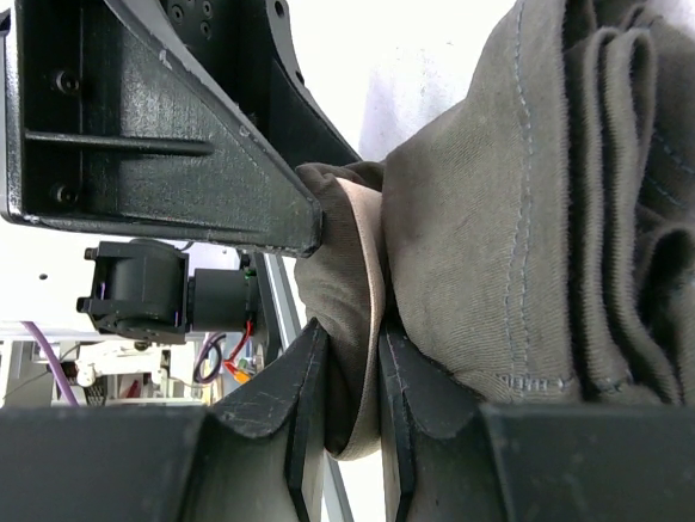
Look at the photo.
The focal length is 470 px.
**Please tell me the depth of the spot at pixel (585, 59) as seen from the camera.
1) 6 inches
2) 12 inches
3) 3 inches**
3) 3 inches

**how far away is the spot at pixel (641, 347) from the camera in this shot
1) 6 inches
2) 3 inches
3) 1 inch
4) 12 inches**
2) 3 inches

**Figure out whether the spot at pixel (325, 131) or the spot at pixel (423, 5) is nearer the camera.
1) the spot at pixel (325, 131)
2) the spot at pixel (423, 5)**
2) the spot at pixel (423, 5)

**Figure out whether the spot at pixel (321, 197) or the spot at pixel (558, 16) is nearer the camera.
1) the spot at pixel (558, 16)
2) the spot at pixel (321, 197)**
1) the spot at pixel (558, 16)

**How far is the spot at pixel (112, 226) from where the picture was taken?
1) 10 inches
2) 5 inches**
2) 5 inches

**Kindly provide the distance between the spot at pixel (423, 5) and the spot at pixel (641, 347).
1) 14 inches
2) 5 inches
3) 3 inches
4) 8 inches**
2) 5 inches

